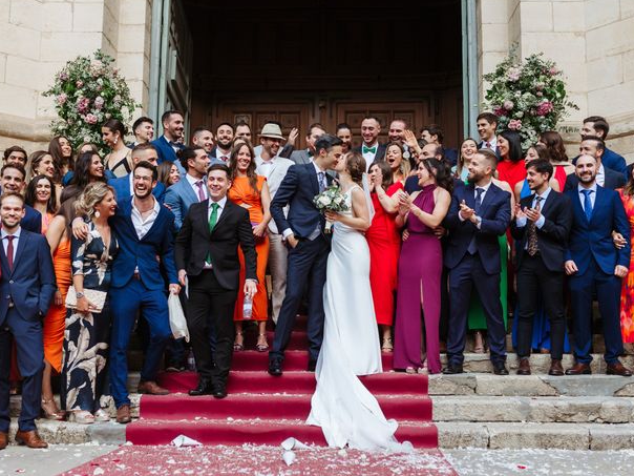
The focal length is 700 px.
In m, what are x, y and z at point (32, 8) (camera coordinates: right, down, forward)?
(-4.09, -3.29, 10.04)

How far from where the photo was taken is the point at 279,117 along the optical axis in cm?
1407

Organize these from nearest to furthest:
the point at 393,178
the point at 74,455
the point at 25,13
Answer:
the point at 74,455 → the point at 393,178 → the point at 25,13

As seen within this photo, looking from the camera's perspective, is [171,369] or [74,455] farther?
[171,369]

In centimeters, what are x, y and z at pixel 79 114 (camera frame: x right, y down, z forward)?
(-293, -152, 860)

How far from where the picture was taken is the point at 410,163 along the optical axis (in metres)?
8.55

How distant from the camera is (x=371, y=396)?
5.60 metres

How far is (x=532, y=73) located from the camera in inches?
340

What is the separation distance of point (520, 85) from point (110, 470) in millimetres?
6562

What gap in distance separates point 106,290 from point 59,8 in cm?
594

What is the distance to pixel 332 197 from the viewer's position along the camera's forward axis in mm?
6134

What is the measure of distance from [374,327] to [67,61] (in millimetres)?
5950

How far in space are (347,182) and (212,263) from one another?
1462 mm

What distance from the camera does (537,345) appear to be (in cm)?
660

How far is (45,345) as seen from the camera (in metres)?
5.97

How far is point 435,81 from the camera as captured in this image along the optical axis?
13.8 m

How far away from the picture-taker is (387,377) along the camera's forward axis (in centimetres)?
610

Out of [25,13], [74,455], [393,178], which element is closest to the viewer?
[74,455]

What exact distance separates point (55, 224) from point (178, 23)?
668 cm

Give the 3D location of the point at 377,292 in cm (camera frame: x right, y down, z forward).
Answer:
(59, 53, 677)

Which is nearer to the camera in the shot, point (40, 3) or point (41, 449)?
point (41, 449)

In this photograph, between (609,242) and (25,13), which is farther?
(25,13)

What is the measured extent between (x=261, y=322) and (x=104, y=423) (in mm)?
1741
